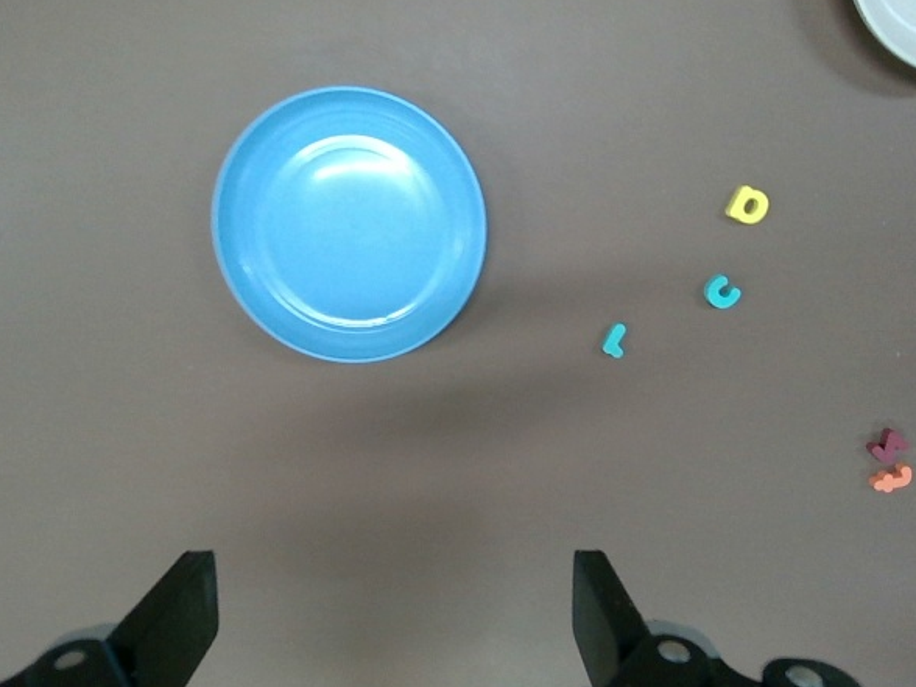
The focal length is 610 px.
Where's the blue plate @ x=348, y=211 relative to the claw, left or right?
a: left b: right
a: left
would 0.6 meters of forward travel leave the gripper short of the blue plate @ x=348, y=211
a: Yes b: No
b: No
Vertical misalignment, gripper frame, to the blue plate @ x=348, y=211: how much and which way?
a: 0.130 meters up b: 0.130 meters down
a: 0.130 meters up
